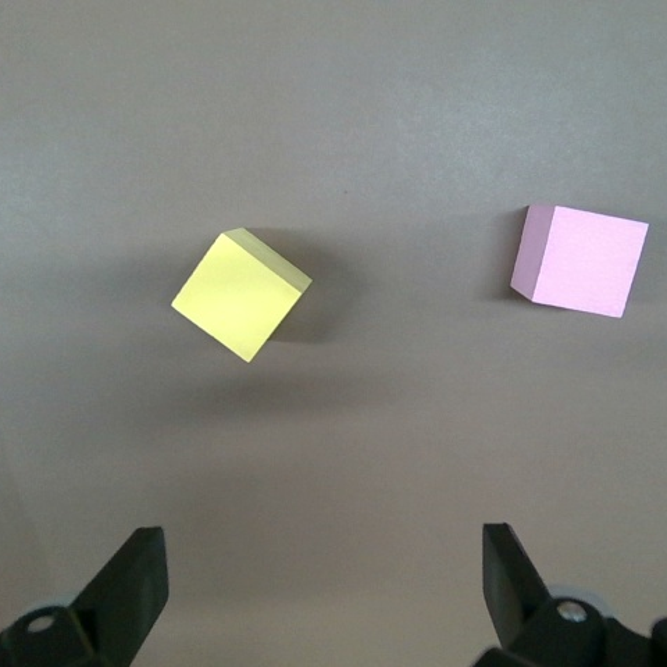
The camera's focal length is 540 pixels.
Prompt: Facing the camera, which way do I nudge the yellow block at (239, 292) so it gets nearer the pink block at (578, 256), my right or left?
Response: left

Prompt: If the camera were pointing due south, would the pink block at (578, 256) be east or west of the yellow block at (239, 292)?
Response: west

